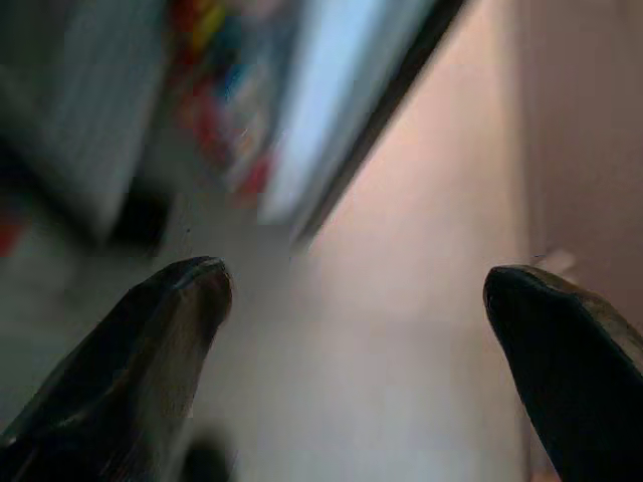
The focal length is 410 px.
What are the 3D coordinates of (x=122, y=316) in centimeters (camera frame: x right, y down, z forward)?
(-3.4, 1.3, 6.9)

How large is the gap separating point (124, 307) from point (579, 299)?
3.18 inches

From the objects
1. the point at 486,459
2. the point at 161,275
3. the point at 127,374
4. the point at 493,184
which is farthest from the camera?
the point at 493,184

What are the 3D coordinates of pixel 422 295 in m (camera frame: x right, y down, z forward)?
(0.187, 0.105, 0.752)

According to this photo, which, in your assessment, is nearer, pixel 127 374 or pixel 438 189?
pixel 127 374

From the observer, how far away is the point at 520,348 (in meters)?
0.088

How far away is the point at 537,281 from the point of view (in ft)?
0.274

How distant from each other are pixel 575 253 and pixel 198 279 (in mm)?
1002

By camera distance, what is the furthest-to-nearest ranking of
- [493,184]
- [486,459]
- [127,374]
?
1. [493,184]
2. [486,459]
3. [127,374]

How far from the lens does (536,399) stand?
8.2 centimetres

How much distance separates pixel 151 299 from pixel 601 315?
78mm

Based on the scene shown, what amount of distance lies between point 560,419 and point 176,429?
0.072 m

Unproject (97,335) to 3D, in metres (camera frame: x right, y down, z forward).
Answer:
(-0.036, 0.016, 0.065)

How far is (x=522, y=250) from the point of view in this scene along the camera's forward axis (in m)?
0.835

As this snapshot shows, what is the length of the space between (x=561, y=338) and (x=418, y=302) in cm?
69.4

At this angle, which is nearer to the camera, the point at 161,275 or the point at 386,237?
the point at 161,275

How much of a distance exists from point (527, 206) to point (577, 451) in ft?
2.990

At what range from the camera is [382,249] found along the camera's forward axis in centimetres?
76.1

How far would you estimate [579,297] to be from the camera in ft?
0.237

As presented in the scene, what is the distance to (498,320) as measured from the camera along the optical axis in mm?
98

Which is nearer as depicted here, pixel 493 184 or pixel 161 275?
pixel 161 275

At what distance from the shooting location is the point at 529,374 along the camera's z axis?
3.32 inches

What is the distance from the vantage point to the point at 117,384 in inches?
2.23
